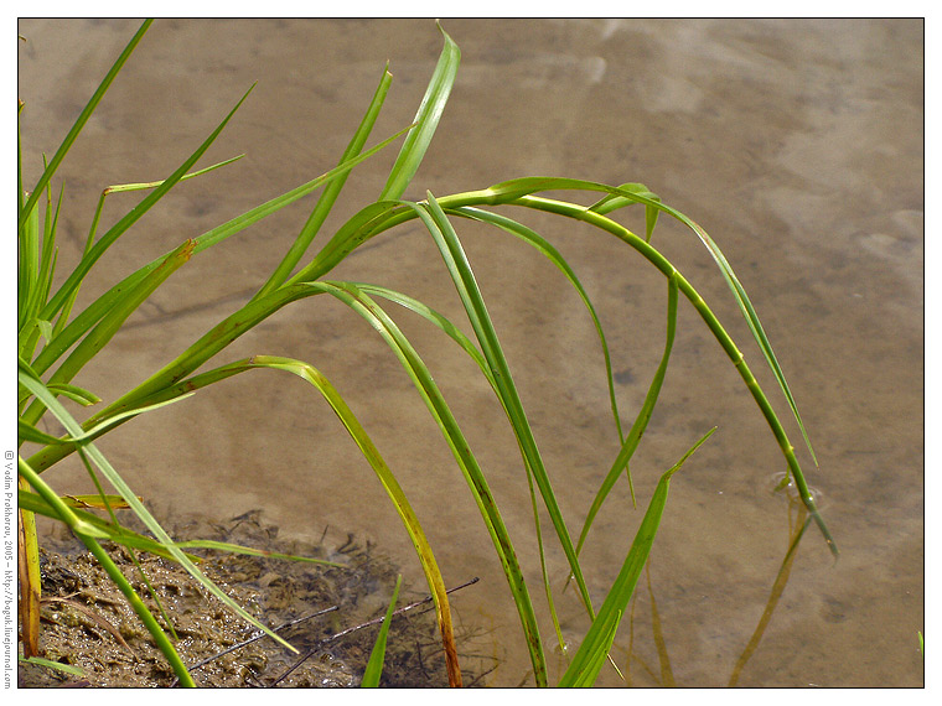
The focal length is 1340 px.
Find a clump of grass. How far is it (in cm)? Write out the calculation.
Position in the image: (309, 281)
Edge pixels: (24, 337), (792, 399)
Span in the image = √((792 − 24)² + (399 − 337)²) = 770 px
Physical span ≈ 57.8 cm
Distance from the camera = focal length × physical span ÷ span in the image = 1340 × 57.8 ÷ 770 = 100.6 cm
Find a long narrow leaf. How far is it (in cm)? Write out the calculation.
Position in the image: (501, 372)
Edge pixels: (430, 193), (590, 613)
Span in the image = √((590 − 430)² + (613 − 193)²) = 449 px
Physical span ≈ 29.5 cm
Distance from the camera = focal length × physical span ÷ span in the image = 1340 × 29.5 ÷ 449 = 88.0 cm
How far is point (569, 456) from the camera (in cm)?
143.6
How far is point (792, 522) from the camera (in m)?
1.371
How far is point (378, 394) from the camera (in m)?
1.490
